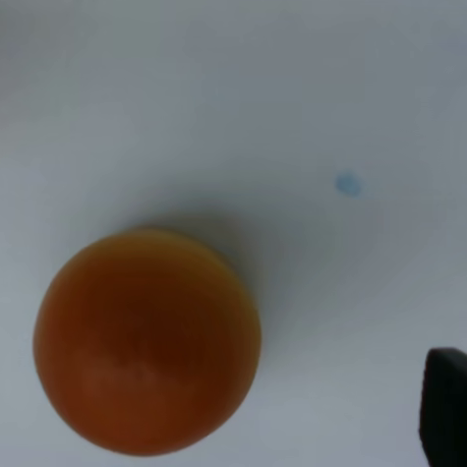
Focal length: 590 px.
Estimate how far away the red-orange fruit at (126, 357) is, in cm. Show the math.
Physical size ≈ 6.5 cm
Endpoints: (58, 412), (232, 273)
Size in the image = √((232 − 58)² + (412 − 273)²) = 223 px
Depth = focal length × physical size / size in the image = 590 × 6.5 / 223 = 17.2 cm
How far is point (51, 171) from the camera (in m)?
0.206
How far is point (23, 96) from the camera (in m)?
0.203
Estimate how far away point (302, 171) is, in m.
0.194
